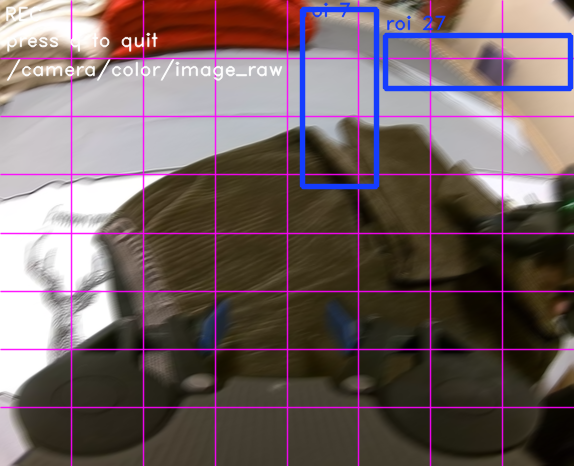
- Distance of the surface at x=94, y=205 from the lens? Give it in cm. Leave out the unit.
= 31.6
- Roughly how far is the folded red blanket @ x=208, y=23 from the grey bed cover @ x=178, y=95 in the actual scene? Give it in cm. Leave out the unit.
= 30.2
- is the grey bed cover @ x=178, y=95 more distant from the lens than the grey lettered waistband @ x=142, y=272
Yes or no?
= Yes.
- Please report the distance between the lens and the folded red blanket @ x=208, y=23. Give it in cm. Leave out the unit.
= 55.5
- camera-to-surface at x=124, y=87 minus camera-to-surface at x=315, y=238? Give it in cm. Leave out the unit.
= 17.4
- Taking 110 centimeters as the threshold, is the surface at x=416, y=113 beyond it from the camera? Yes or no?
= No.
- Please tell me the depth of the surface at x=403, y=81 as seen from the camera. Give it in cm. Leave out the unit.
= 69.7
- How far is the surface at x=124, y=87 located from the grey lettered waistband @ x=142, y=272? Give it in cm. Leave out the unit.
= 51.5
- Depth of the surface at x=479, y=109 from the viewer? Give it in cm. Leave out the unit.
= 72.2
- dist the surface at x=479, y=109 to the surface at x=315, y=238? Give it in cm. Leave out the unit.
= 91.5
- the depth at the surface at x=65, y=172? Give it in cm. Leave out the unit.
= 33.7
